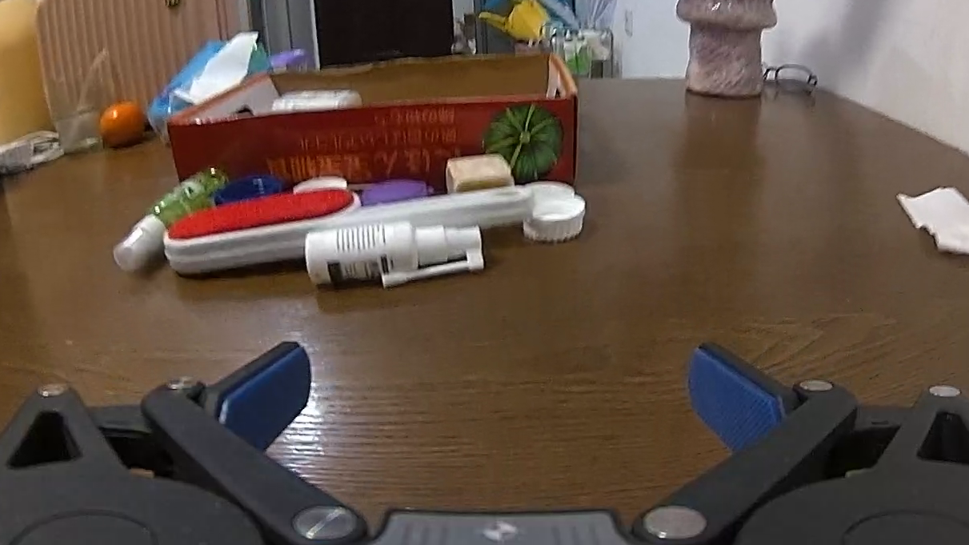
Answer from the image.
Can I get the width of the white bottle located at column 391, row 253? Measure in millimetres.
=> 34
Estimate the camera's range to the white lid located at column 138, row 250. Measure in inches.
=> 13.2
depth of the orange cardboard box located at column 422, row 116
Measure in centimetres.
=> 42.7
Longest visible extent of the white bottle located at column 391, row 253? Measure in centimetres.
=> 9.7
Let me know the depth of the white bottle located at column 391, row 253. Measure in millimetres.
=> 317
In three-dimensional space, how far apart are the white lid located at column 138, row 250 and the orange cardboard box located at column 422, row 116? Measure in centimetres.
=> 22.2
